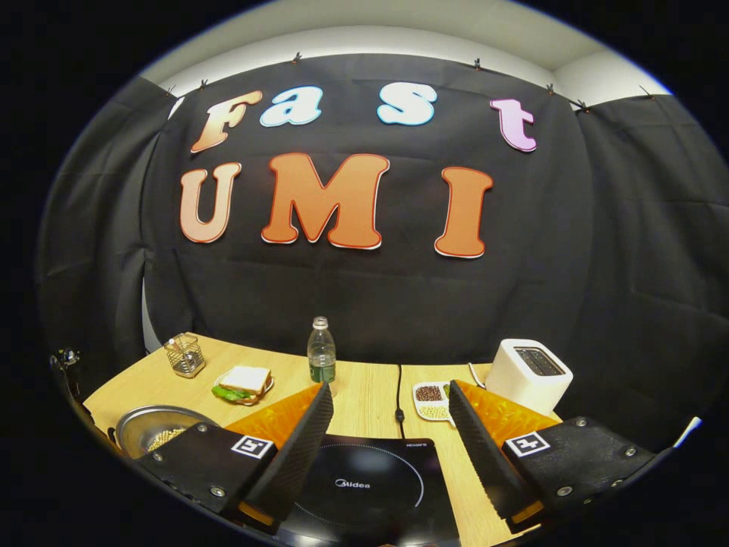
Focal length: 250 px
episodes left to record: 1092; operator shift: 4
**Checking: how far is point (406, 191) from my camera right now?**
About 0.682 m.

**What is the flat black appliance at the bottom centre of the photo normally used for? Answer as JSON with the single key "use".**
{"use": "heating pots and pans to cook food"}

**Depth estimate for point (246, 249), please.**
About 0.732 m.

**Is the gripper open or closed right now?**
The gripper is open, with a wide gap between its two fingers.

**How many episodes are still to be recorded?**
There are 1092 episodes left to record.

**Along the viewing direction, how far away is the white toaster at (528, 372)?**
About 0.359 m.

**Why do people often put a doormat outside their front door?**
It lets people wipe dirt and water off their shoes before coming inside.

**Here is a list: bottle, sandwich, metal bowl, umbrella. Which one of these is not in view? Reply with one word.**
Umbrella

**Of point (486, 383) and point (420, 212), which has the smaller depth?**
Point (486, 383).

